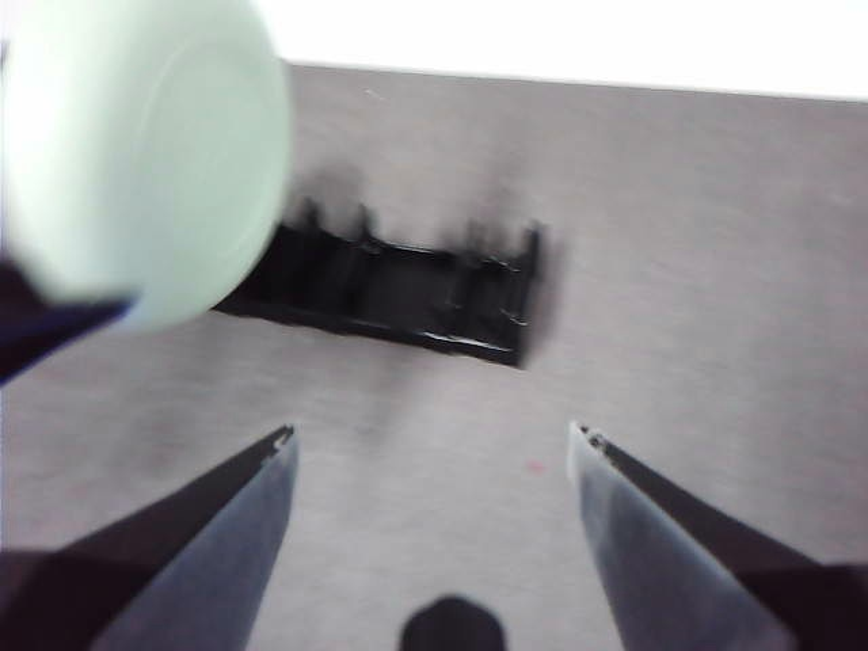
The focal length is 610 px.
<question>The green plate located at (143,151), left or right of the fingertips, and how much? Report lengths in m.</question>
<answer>left by 0.135 m</answer>
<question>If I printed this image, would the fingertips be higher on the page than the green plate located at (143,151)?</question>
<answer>no</answer>
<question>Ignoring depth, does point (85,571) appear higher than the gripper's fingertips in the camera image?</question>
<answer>no</answer>
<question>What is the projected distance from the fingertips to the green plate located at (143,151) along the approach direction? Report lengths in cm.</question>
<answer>17.1 cm</answer>
